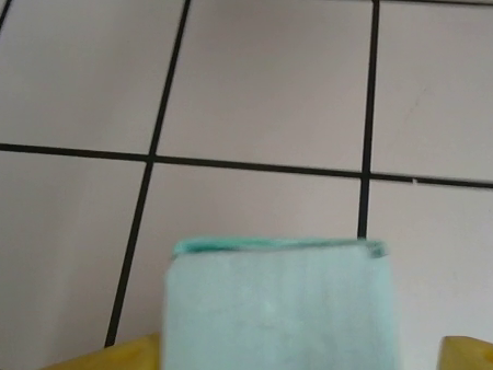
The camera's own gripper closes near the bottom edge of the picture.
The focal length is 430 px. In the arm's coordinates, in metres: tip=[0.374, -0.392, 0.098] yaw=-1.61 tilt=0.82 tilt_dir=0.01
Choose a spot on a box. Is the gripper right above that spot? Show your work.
Box: pixel (278, 350)
Where the gripper would land: (310, 357)
Gap right in the picture ≈ -0.005 m
Gap up in the picture ≈ 0.001 m
Picture right, in the arm's axes = (cos(yaw), sin(yaw)) = (cos(-1.61), sin(-1.61)) = (-0.039, -0.999)
Picture up, in the arm's axes = (-sin(yaw), cos(yaw)) = (0.999, -0.039)
Move = gap right · picture right + gap up · picture up = -0.005 · (-0.039, -0.999) + 0.001 · (0.999, -0.039) = (0.001, 0.005) m
New position = tip + move = (0.374, -0.392) + (0.001, 0.005) = (0.375, -0.387) m
Distance to move = √(0.001² + 0.005²) = 0.005 m
Lined up (within 0.02 m)? 0.005 < 0.02, so yes
